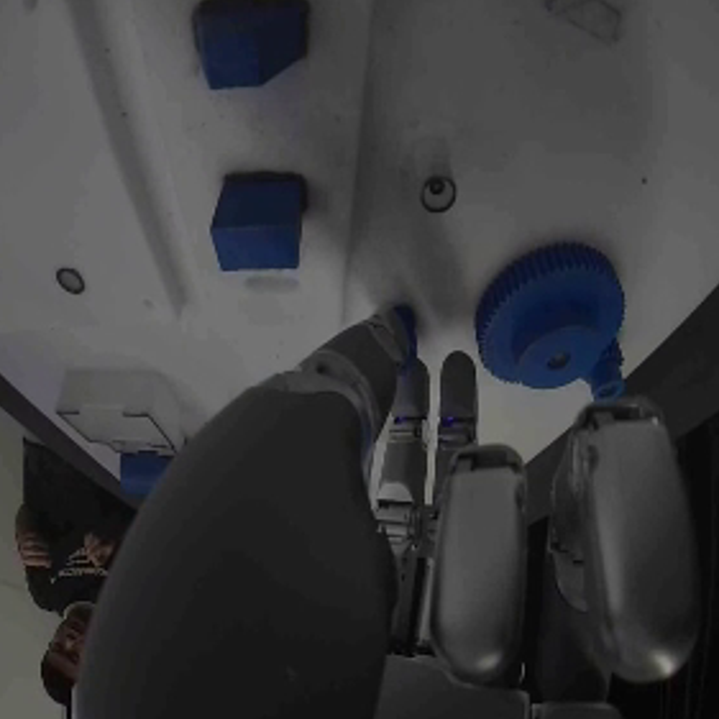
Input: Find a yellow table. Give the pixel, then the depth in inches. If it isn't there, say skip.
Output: skip
Input: Point to a blue gear. If it isn't there, say skip.
Output: <546, 316>
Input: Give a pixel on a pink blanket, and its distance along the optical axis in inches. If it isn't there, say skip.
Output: skip
